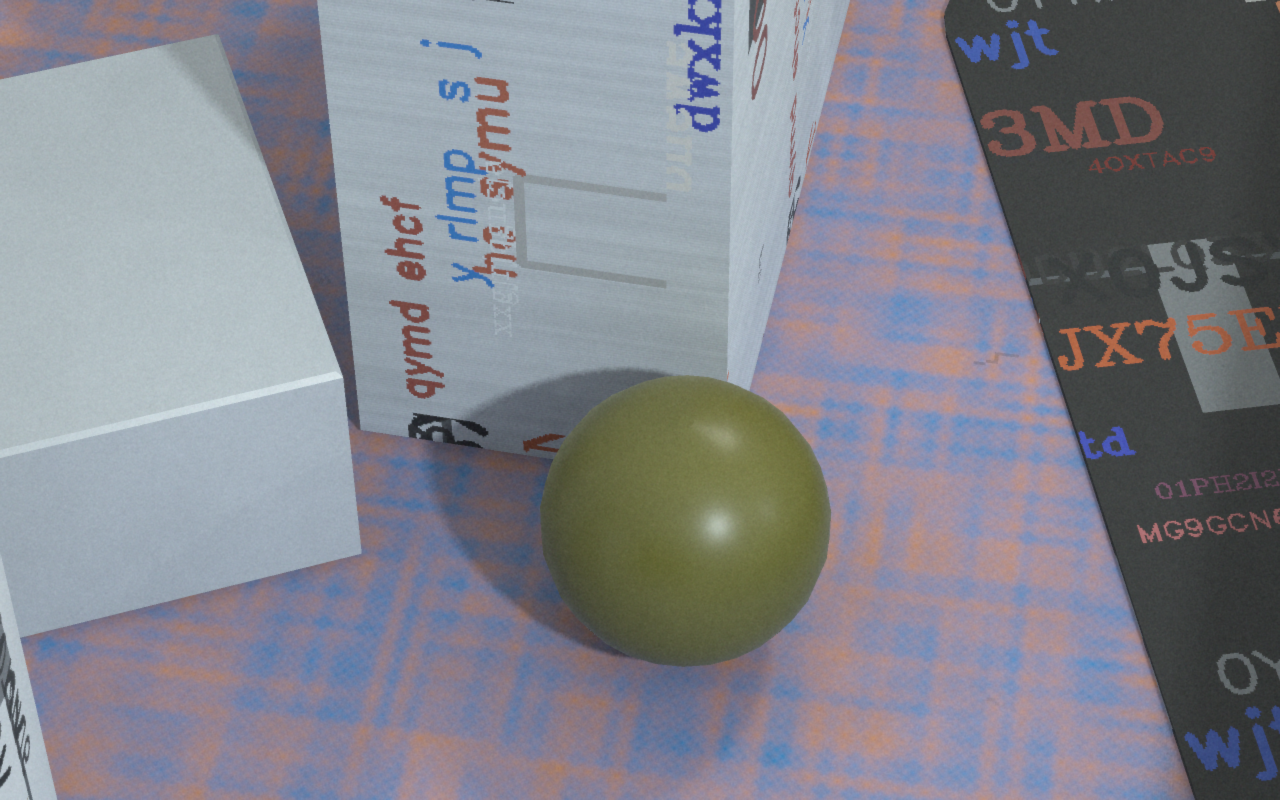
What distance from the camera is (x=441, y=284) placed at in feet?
1.60

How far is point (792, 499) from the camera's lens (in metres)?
0.46

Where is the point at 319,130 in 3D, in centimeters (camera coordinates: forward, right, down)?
(56.6, -5.6, -4.7)

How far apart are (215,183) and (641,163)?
0.07 metres

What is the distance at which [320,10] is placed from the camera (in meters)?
0.45

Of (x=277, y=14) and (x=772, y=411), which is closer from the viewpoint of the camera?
(x=772, y=411)

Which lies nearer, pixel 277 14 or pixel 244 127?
pixel 244 127

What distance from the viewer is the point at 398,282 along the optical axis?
490 mm

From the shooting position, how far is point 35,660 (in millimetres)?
485

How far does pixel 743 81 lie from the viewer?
45.8cm

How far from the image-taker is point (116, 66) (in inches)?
20.32

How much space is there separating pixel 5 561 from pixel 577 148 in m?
0.10

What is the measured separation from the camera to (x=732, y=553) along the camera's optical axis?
0.46 m

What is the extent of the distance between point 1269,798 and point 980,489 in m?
0.07

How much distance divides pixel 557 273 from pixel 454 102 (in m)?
0.03

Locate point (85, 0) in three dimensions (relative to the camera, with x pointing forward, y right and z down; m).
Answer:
(0.591, -0.102, -0.073)

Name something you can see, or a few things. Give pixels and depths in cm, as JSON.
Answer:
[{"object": "ball", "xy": [685, 521], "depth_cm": 45.4}]

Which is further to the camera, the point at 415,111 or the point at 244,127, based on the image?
the point at 244,127
